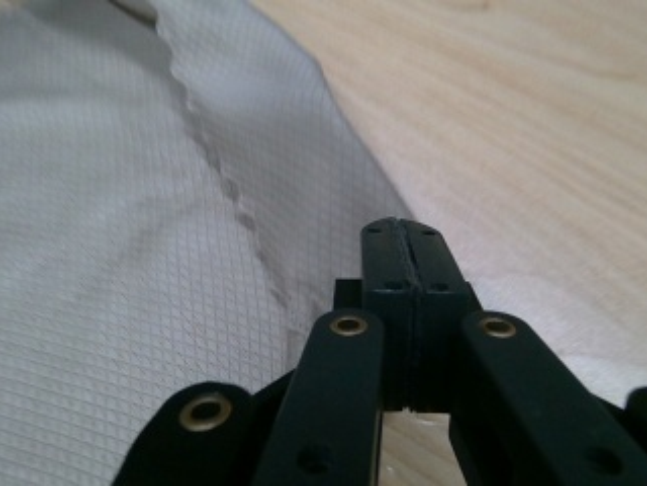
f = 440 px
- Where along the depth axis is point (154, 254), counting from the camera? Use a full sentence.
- Point (154, 254) lies at roughly 14.5 cm from the camera.
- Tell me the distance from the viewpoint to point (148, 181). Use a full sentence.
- The range from the camera to point (148, 181) is 15.6 cm.
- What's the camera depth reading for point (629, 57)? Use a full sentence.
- The camera depth at point (629, 57) is 16.5 cm.
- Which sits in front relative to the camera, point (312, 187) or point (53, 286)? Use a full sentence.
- Of point (312, 187) and point (53, 286), the shallower in depth is point (312, 187).
